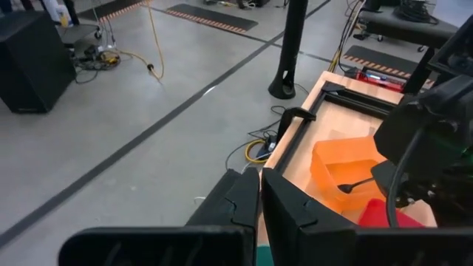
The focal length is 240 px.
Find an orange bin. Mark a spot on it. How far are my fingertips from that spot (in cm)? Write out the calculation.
Where the fingertips would meet: pixel (260, 177), depth ~ 11.0 cm
Orange bin: pixel (345, 157), depth ~ 52.1 cm
Forward = object depth - fingertip depth = 52.1 - 11.0 = 41.1 cm
Right of the fingertips ~ 22.3 cm
Down from the fingertips ~ 3.0 cm
Total distance = sqrt(forward**2 + right**2 + down**2) = sqrt(41.1**2 + 22.3**2 + 3.0**2) = 46.9 cm
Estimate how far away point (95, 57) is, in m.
2.488
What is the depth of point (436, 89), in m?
0.180
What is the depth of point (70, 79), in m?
2.143
